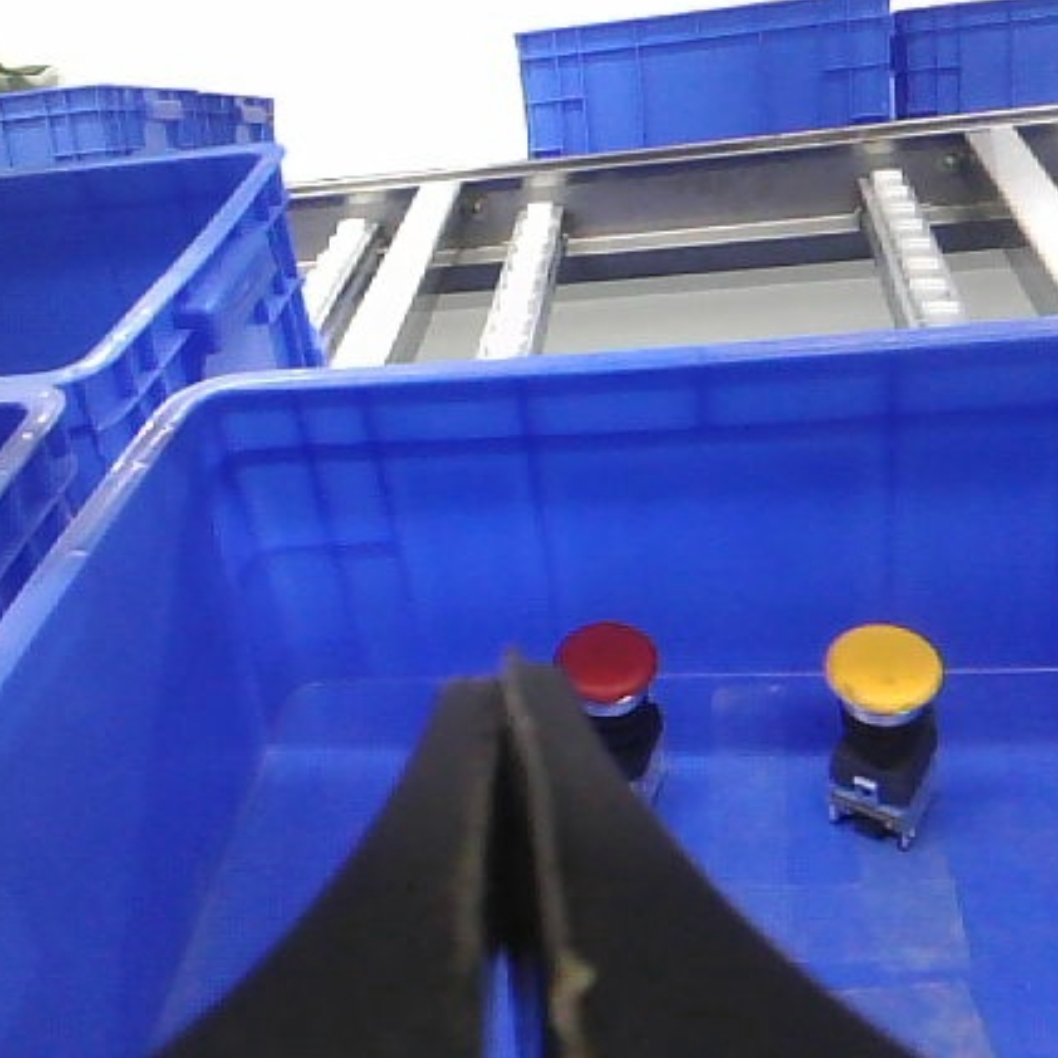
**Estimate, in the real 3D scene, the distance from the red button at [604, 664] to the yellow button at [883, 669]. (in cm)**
9.8 cm

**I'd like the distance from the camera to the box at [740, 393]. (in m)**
0.472 m

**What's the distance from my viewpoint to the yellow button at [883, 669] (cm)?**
43.3 cm

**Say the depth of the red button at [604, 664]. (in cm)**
45.6 cm

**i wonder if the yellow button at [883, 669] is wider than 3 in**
No

